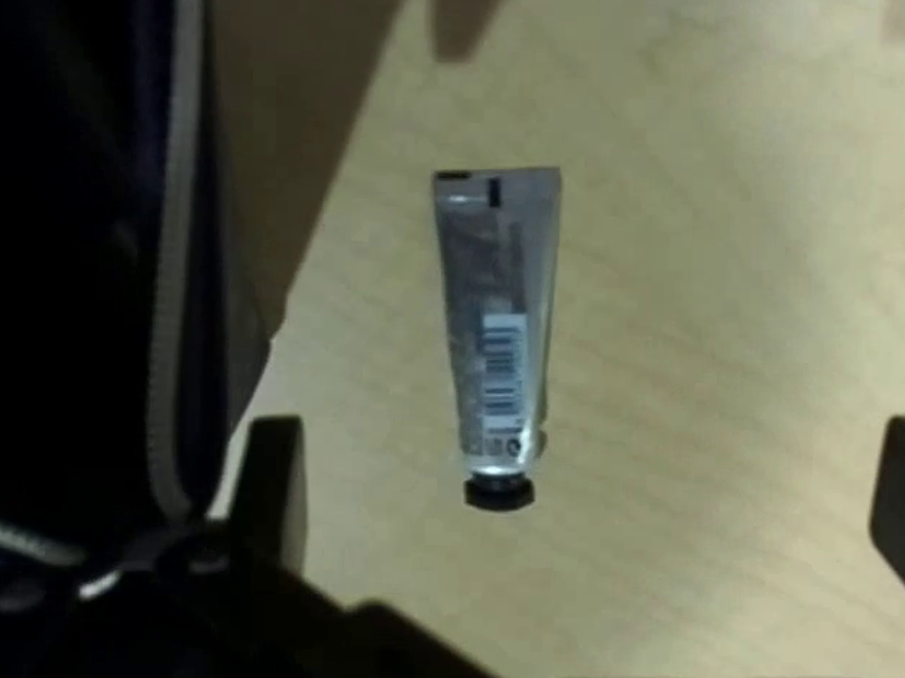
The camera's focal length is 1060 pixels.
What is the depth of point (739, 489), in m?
0.277
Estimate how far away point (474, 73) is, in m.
0.236
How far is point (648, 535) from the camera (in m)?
0.280
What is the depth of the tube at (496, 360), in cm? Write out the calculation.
Actual size ≈ 8.2 cm
Endpoints: (496, 169), (496, 511)
Size in pixels = 511 - 169 = 342 px
Distance from the camera = focal length · actual size / size in pixels = 1060 · 8.2 / 342 = 25.4 cm
